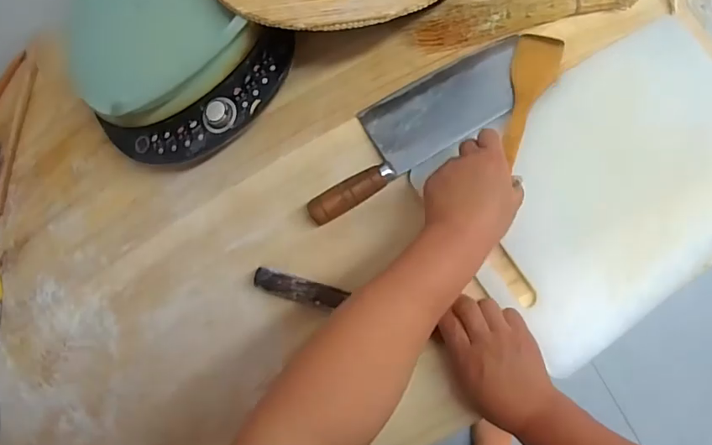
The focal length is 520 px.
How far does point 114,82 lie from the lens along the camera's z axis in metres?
0.574

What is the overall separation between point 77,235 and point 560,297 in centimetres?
62.8

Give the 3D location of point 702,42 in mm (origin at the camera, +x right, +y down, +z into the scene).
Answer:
(465, -256, 563)

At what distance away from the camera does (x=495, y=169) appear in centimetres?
46.4

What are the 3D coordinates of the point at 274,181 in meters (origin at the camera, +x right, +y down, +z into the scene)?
(-0.098, -0.048, 0.611)

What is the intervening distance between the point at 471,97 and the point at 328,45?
20.0cm

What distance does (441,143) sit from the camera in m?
0.574

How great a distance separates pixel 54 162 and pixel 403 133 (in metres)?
0.511

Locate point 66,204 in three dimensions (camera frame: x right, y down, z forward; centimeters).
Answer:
(-41.6, -2.4, 64.9)

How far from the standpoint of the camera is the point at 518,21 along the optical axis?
23.17 inches

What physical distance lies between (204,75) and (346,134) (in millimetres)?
183

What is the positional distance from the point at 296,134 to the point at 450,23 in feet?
0.768

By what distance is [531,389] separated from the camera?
17.31 inches

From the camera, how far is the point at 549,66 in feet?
1.886

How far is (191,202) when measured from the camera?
24.85 inches

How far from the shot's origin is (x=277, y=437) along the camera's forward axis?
303 mm

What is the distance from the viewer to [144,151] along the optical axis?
1.924 ft

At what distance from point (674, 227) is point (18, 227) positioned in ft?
2.900
